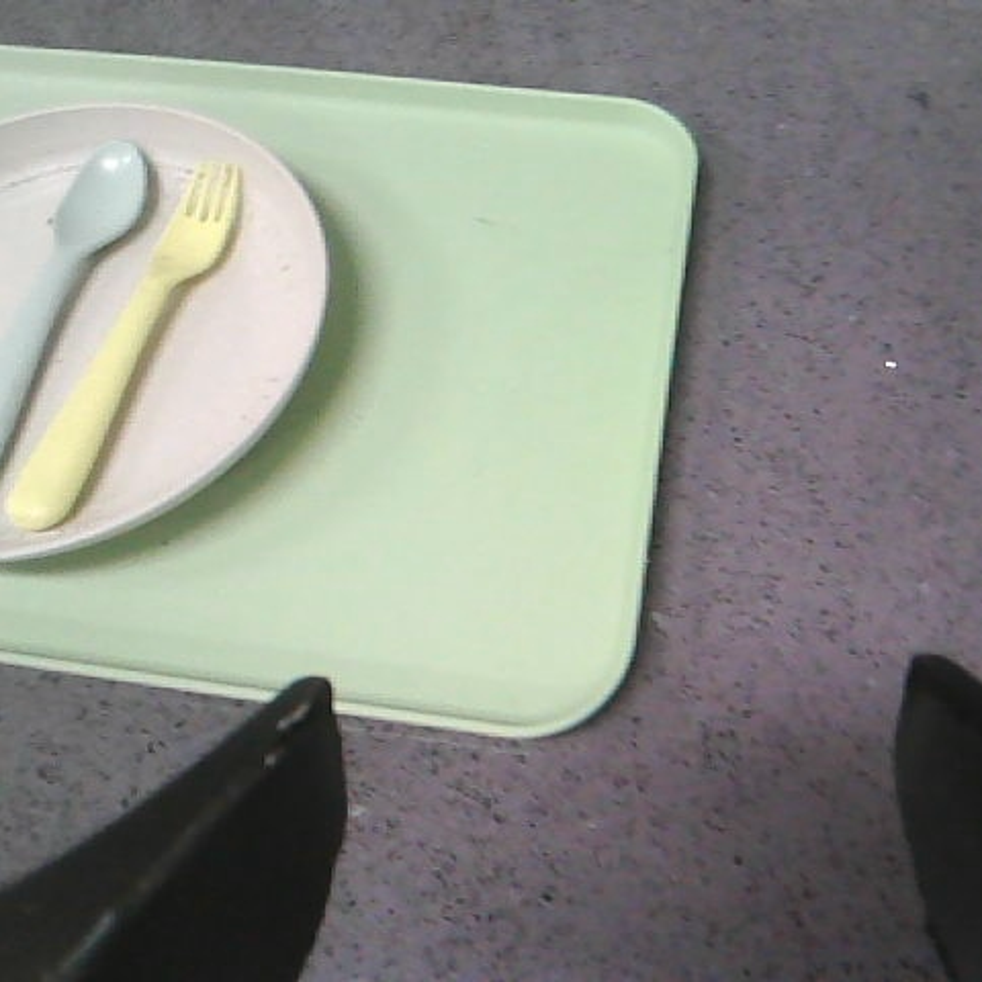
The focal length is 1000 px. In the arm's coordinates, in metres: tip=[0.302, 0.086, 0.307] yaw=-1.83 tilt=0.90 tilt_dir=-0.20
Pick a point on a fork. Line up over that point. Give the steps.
Fork: pixel (58, 469)
Where the gripper would land: (691, 936)
Offset right in the picture ~ -0.206 m
Offset up in the picture ~ 0.144 m
Picture right, in the arm's axes = (cos(yaw), sin(yaw)) = (cos(-1.83), sin(-1.83)) = (-0.256, -0.967)
Picture up, in the arm's axes = (-sin(yaw), cos(yaw)) = (0.967, -0.256)
Move = offset right * picture right + offset up * picture up = -0.206 * (-0.256, -0.967) + 0.144 * (0.967, -0.256) = (0.192, 0.162) m
Target = tip + move = (0.302, 0.086) + (0.192, 0.162) = (0.494, 0.248) m
Length of the move = sqrt(0.192**2 + 0.162**2) = 0.251 m
Already lined up (within 0.02 m)? 0.251 >= 0.02, so no
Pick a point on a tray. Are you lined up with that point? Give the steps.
Tray: pixel (426, 543)
Where the gripper would land: (691, 936)
Offset right in the picture ~ -0.082 m
Offset up in the picture ~ 0.120 m
Picture right, in the arm's axes = (cos(yaw), sin(yaw)) = (cos(-1.83), sin(-1.83)) = (-0.256, -0.967)
Picture up, in the arm's axes = (-sin(yaw), cos(yaw)) = (0.967, -0.256)
Move = offset right * picture right + offset up * picture up = -0.082 * (-0.256, -0.967) + 0.120 * (0.967, -0.256) = (0.137, 0.049) m
Target = tip + move = (0.302, 0.086) + (0.137, 0.049) = (0.439, 0.135) m
Length of the move = sqrt(0.137**2 + 0.049**2) = 0.145 m
Lined up (within 0.02 m)? 0.145 >= 0.02, so no
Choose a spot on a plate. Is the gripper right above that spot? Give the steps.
Plate: pixel (236, 346)
Where the gripper would land: (691, 936)
Offset right in the picture ~ -0.155 m
Offset up in the picture ~ 0.196 m
Picture right, in the arm's axes = (cos(yaw), sin(yaw)) = (cos(-1.83), sin(-1.83)) = (-0.256, -0.967)
Picture up, in the arm's axes = (-sin(yaw), cos(yaw)) = (0.967, -0.256)
Move = offset right * picture right + offset up * picture up = -0.155 * (-0.256, -0.967) + 0.196 * (0.967, -0.256) = (0.229, 0.100) m
Target = tip + move = (0.302, 0.086) + (0.229, 0.100) = (0.531, 0.186) m
Length of the move = sqrt(0.229**2 + 0.100**2) = 0.250 m
Lined up (within 0.02 m)? 0.250 >= 0.02, so no
